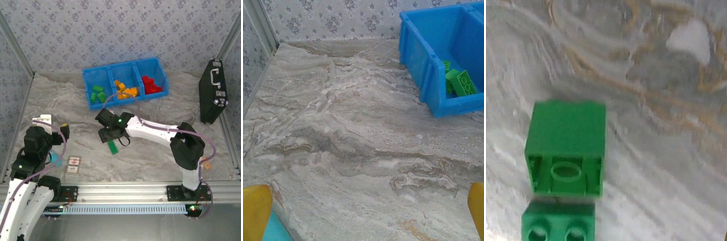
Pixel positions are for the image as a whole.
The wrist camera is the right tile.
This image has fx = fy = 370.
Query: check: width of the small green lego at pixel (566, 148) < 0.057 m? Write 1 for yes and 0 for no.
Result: 1
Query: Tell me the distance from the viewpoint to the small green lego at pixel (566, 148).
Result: It's roughly 143 mm from the lens.
